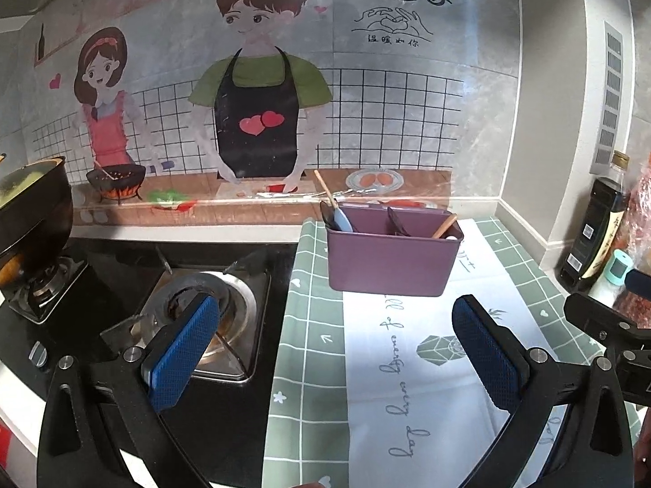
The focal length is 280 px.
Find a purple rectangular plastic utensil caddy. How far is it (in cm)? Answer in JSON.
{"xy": [374, 261], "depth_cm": 37.5}
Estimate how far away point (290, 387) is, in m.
0.254
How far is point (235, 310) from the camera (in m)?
0.355
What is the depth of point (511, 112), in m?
0.487
